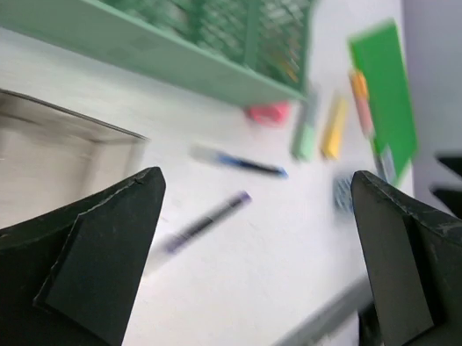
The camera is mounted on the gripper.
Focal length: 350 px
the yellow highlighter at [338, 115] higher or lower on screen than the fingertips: higher
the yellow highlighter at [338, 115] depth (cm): 54
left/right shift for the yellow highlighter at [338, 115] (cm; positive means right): +11
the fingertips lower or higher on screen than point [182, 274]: higher
